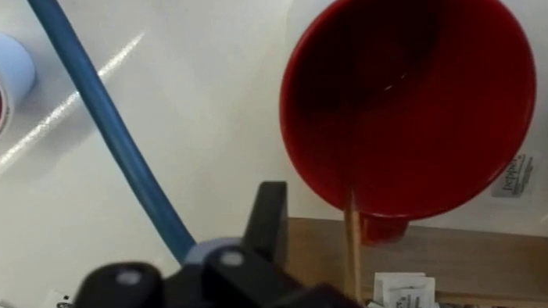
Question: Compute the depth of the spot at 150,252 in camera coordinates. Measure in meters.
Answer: 0.346 m.

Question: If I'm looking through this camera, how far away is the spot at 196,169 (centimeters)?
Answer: Its depth is about 32.4 cm.

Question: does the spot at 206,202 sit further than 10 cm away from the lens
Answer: Yes.

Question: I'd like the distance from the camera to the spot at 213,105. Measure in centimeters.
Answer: About 30.8 cm from the camera.

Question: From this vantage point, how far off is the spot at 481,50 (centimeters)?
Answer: The spot at 481,50 sits about 20.8 cm away.

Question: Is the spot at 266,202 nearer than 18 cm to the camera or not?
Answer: Yes.

